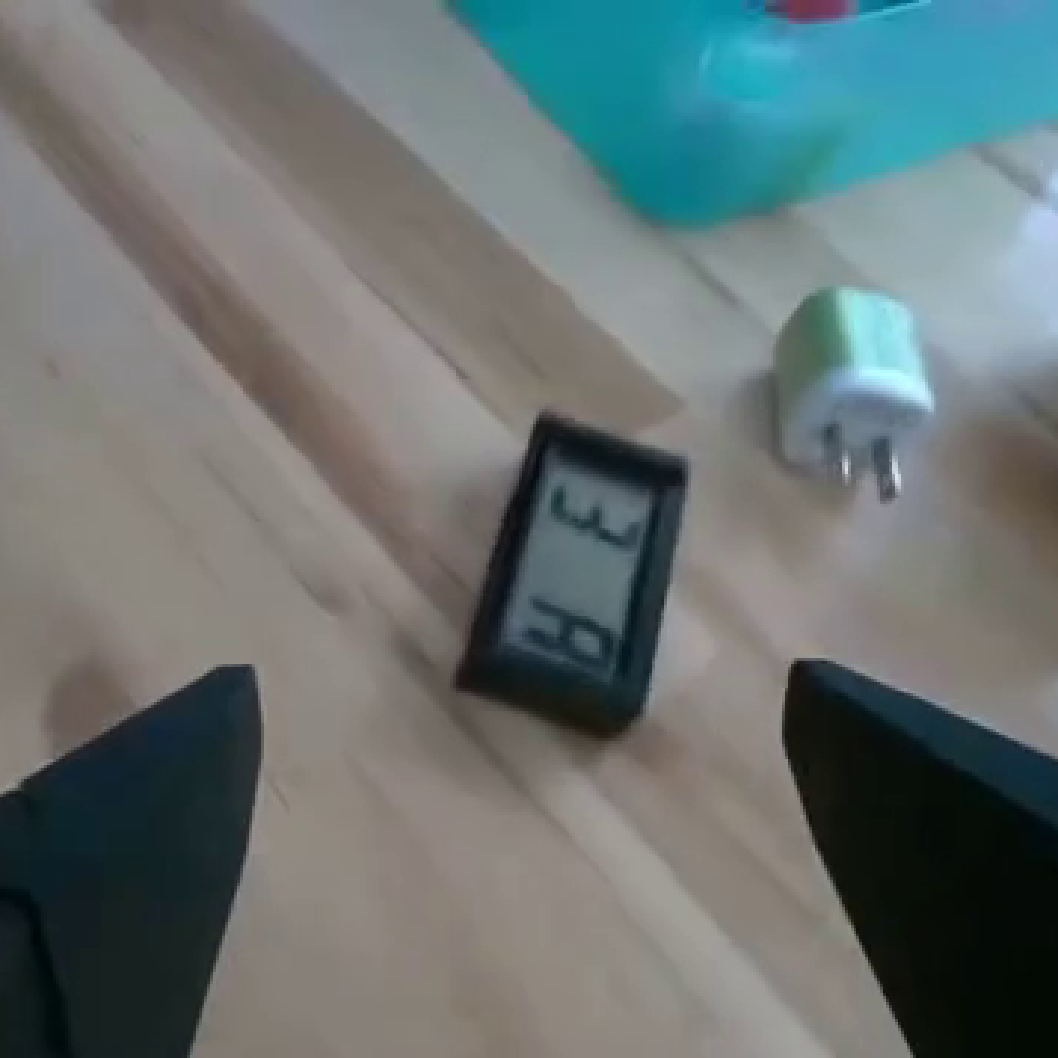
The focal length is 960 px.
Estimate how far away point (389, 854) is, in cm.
16.9
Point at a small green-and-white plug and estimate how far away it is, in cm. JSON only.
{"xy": [852, 371], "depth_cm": 21.4}
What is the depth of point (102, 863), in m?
0.067
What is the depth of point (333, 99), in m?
0.277
